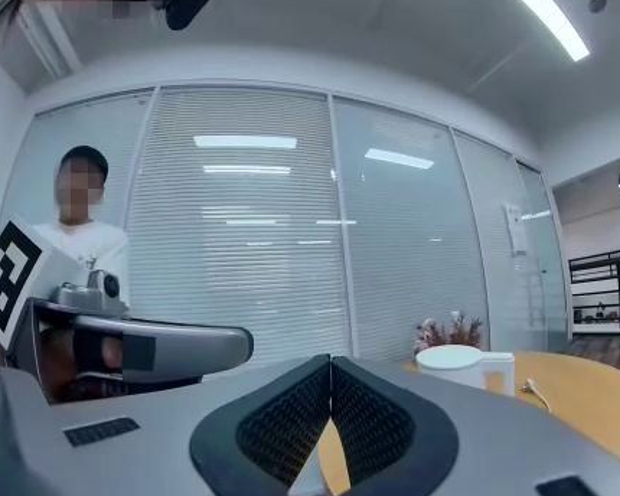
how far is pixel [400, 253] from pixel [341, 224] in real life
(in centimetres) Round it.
about 38 cm
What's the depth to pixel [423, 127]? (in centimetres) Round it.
about 139 cm
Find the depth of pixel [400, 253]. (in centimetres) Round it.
about 114 cm
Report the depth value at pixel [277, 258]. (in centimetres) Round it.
about 100 cm
